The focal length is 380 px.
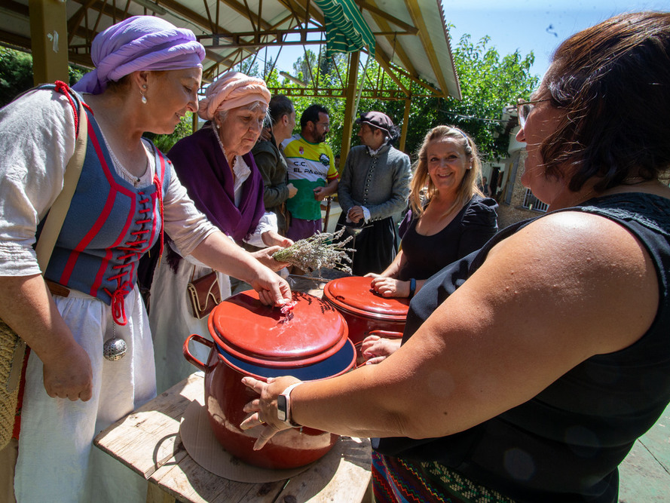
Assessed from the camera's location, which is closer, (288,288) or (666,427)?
(288,288)

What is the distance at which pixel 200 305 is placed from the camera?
1946 millimetres

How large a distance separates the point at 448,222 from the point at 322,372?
146cm

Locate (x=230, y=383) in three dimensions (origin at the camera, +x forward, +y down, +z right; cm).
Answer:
(114, 40, -32)

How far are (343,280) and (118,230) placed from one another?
110 cm

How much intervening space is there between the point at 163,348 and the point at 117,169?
1157mm

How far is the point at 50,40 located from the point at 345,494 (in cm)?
288

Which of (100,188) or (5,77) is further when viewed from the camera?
(5,77)

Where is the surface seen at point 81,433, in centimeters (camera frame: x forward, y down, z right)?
(124, 60, -84)

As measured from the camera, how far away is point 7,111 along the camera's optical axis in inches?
38.2

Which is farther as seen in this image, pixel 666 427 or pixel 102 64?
pixel 666 427

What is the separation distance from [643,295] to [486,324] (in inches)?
9.2

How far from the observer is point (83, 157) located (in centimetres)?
107

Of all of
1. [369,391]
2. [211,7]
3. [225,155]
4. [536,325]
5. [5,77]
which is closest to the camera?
[536,325]

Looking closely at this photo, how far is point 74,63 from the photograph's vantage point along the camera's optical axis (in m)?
7.73

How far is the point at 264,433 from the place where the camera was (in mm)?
1020

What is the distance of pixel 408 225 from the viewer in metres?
2.66

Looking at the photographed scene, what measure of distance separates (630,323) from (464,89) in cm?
1662

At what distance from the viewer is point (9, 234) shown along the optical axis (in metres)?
0.93

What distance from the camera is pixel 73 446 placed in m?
1.23

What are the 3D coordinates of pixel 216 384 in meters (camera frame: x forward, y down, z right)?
(1.19, 0.42, -0.37)

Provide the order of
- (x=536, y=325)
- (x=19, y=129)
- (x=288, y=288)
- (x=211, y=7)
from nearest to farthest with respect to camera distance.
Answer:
(x=536, y=325) < (x=19, y=129) < (x=288, y=288) < (x=211, y=7)

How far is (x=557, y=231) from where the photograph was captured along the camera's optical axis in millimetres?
624
